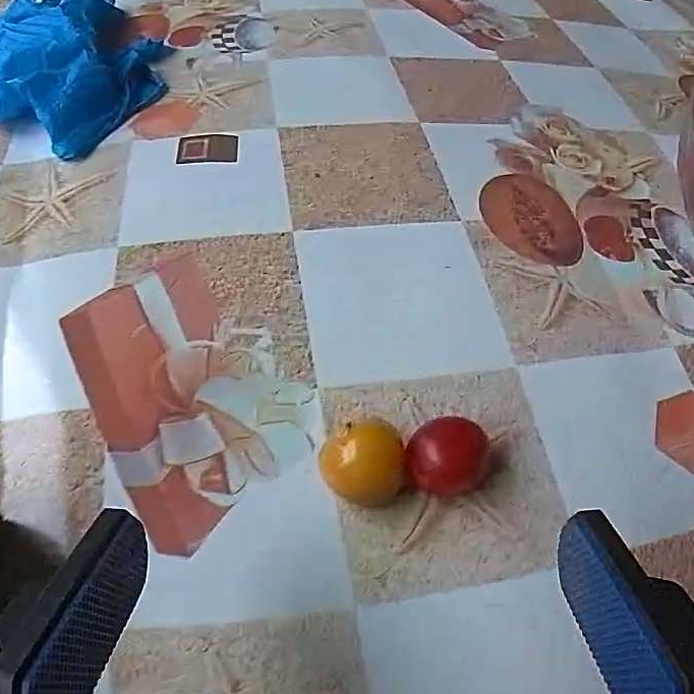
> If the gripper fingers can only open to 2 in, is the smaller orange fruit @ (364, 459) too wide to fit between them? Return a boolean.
False
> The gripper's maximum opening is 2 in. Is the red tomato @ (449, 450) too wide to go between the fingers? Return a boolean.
False
